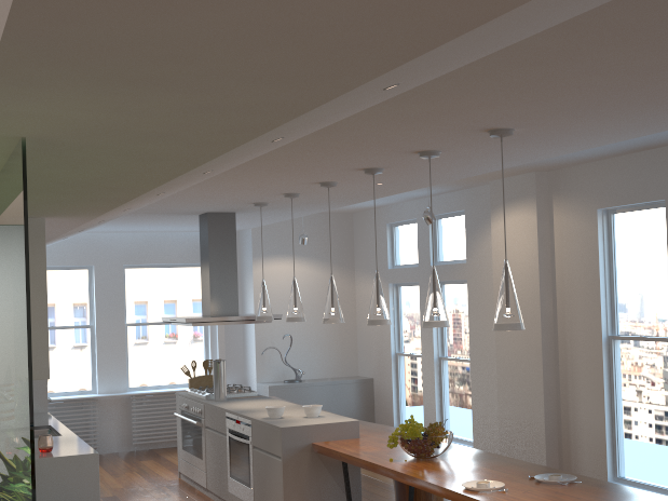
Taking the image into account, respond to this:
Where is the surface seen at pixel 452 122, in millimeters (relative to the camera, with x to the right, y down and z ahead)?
(554, -597, 4497)

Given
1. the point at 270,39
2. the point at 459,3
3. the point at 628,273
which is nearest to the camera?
the point at 459,3

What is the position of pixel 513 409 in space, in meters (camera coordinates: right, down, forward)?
(1.57, 1.40, 8.37)

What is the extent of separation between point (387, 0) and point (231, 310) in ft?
23.7

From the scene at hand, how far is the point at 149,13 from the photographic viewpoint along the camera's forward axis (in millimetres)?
1744

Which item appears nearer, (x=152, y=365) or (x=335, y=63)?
(x=335, y=63)

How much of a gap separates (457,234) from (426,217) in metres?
1.67

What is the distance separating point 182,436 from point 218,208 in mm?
2243

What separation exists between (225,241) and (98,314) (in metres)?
2.83

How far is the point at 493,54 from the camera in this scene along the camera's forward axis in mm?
3220

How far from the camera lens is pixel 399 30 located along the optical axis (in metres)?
1.92

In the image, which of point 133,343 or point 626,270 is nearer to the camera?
point 626,270

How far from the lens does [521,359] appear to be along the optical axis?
8.25 meters

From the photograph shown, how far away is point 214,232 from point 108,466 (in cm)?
300

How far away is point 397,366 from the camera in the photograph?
10.8 m

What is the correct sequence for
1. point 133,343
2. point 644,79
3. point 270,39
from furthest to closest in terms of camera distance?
point 133,343 → point 644,79 → point 270,39

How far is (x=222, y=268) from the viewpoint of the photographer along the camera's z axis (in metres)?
8.78

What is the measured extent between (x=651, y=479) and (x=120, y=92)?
5910 mm

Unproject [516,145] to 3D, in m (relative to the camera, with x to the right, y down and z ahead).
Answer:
(1.00, -0.58, 5.29)

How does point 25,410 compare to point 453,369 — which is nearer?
point 25,410

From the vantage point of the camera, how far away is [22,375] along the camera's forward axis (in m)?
3.12

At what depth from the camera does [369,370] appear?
11.3m

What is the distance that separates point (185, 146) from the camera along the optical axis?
328 centimetres
